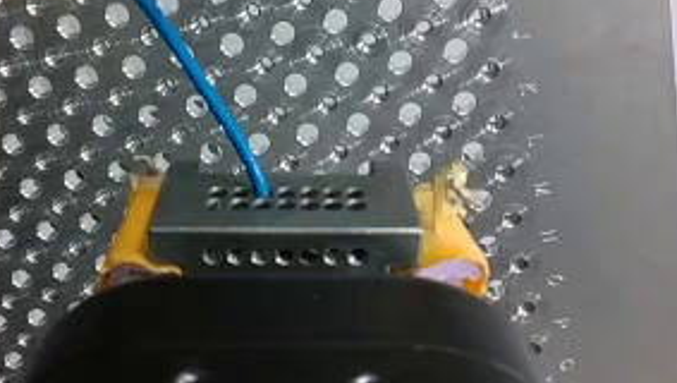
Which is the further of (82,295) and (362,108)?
(82,295)

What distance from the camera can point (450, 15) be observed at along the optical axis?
26.0 cm

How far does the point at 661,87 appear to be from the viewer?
0.267 metres

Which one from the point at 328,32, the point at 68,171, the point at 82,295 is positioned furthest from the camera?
the point at 82,295

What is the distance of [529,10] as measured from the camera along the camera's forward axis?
25.8cm

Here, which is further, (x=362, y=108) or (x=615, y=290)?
(x=615, y=290)

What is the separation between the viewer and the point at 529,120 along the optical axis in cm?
27.4

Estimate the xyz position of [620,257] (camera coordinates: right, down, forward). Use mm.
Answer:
(110, 26, 294)

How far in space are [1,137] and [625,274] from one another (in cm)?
25.8

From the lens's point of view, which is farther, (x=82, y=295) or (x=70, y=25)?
(x=82, y=295)

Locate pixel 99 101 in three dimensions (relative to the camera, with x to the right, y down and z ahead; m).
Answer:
(-0.095, -0.036, 0.279)

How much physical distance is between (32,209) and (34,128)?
3.7cm

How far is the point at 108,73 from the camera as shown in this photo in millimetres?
274

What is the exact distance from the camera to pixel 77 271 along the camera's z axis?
31.0cm

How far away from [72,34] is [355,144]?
0.118 meters

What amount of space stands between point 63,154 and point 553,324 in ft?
0.703

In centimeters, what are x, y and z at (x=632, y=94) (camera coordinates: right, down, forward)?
(10.6, -3.5, 26.8)

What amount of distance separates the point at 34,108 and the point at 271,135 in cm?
9.7

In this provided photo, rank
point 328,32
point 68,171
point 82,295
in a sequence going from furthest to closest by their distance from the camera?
point 82,295, point 68,171, point 328,32

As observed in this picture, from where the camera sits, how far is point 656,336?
0.307 metres

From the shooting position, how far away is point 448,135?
27.9cm

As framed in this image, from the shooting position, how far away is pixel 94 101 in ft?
0.914

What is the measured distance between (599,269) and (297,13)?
0.513ft
